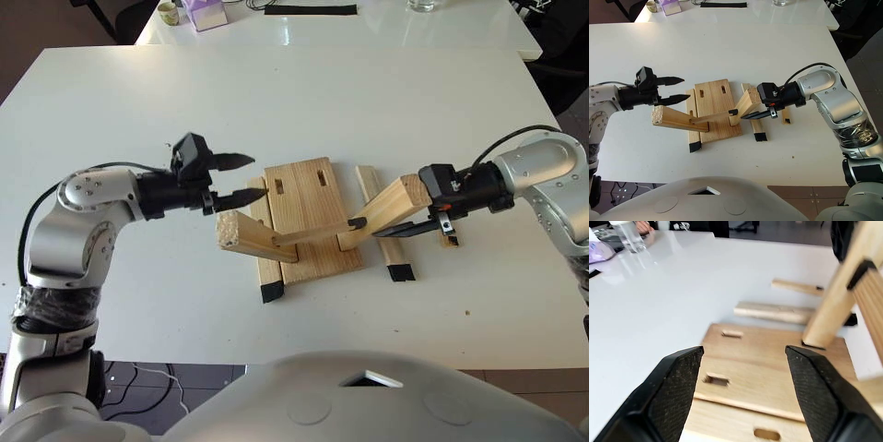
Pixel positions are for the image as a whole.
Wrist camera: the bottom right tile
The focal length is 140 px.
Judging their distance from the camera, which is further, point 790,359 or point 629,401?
point 790,359

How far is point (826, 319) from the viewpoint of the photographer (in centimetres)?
20.3

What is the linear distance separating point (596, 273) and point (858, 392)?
794 millimetres

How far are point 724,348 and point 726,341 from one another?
1.4cm

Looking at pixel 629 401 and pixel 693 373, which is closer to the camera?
pixel 629 401

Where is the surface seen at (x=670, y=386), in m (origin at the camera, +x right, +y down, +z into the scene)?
(-0.030, 0.020, 0.061)

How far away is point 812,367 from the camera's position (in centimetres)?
6.6

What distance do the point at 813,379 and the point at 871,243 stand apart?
154mm

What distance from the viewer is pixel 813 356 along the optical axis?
0.071m

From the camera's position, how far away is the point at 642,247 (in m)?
0.600

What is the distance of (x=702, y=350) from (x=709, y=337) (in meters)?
0.159

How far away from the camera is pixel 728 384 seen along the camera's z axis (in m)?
0.197

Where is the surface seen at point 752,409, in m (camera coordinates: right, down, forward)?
(0.017, 0.088, 0.177)

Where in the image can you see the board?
(763,373)

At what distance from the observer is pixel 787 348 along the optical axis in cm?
9.9

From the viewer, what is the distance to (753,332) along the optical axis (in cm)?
25.8

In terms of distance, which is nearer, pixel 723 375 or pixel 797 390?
pixel 797 390

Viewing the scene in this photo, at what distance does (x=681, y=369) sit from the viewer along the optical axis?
70mm
